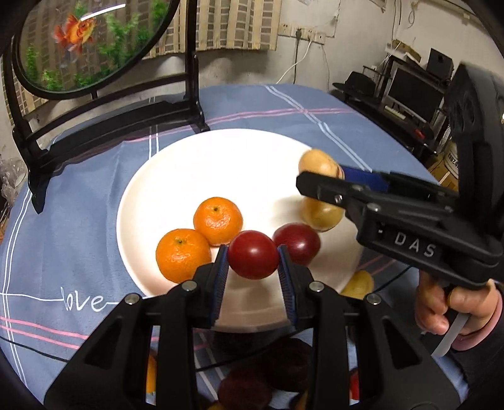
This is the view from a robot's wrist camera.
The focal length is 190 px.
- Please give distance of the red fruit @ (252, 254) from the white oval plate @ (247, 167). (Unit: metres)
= 0.170
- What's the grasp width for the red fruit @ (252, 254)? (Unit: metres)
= 0.028
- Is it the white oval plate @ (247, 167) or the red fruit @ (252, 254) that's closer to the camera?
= red fruit
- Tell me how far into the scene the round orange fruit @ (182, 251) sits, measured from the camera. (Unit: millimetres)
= 131
